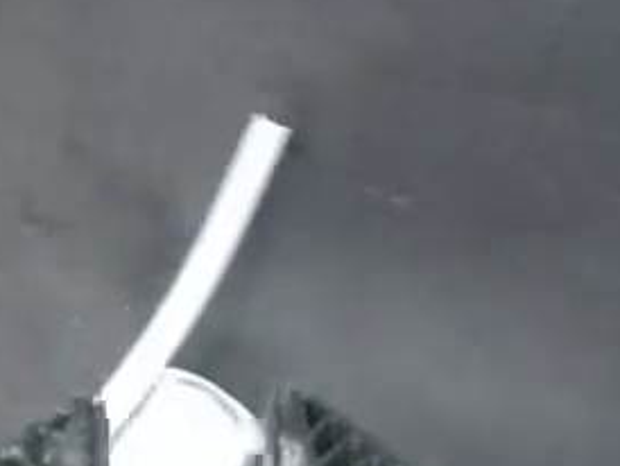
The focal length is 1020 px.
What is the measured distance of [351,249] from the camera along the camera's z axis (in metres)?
0.152

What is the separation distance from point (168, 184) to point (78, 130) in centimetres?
1.5

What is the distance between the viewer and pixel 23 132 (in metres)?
0.144

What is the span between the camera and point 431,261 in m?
0.153

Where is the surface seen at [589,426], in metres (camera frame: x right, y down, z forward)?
(0.043, 0.030, 0.163)

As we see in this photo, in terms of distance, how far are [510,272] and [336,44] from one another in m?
0.042

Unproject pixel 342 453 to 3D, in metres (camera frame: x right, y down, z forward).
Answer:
(0.004, 0.025, 0.118)

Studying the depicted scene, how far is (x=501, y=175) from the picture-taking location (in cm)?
15.1

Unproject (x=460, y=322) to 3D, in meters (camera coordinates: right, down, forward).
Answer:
(0.022, 0.013, 0.157)

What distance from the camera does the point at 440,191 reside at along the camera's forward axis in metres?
0.151

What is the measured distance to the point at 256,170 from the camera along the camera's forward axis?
14.3 cm

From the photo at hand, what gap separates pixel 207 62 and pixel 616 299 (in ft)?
0.228

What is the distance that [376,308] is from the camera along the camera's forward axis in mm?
155

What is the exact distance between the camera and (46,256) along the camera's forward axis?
149mm

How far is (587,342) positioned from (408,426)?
2.9 cm

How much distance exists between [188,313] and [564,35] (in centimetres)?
6.4

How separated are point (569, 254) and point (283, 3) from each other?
0.181 feet

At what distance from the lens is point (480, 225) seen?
15.2 cm
